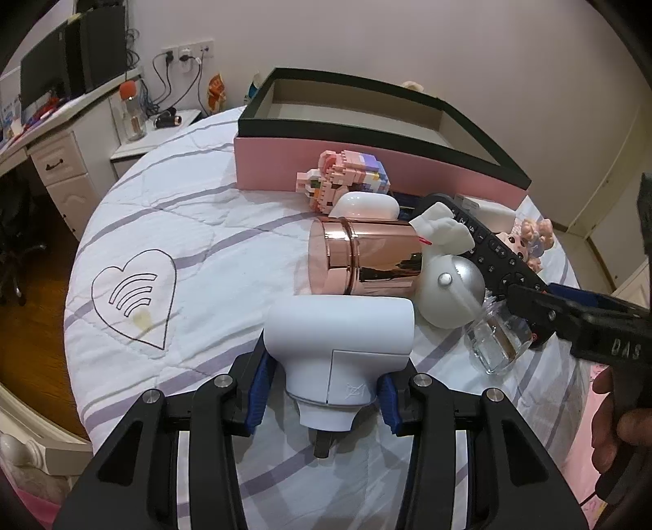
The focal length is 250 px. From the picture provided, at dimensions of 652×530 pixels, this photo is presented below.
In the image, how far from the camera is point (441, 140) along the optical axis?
12.76 inches

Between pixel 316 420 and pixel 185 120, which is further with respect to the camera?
pixel 185 120

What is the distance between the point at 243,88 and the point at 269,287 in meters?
1.14

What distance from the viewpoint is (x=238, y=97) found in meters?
0.91

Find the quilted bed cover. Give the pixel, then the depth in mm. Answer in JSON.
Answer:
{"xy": [163, 228], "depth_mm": 149}

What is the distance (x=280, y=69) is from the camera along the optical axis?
0.28 m

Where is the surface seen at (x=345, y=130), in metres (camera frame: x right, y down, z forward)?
(0.018, -0.095, 0.154)

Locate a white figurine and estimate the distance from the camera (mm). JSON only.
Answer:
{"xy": [444, 285], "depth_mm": 118}

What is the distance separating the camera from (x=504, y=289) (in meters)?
0.15

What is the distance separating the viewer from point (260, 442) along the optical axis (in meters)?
0.09

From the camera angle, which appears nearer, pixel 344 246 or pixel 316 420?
pixel 316 420

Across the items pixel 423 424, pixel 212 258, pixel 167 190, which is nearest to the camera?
pixel 423 424

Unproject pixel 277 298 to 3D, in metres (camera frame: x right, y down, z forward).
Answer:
(-0.023, 0.017, 0.135)

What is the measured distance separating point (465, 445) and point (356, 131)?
0.686ft

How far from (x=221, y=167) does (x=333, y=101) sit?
0.23m

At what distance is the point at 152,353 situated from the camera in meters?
0.10

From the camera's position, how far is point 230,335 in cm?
11.8

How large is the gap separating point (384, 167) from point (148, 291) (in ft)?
0.60

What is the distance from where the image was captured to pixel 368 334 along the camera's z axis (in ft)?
0.26
